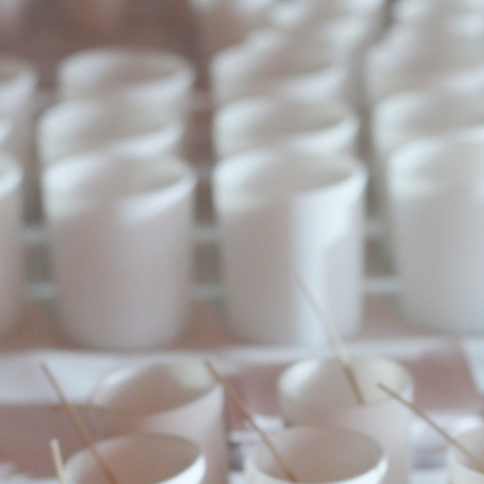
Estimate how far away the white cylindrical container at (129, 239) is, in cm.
197.4
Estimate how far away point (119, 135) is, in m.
2.16
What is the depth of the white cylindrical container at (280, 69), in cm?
231.8
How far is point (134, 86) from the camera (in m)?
2.34
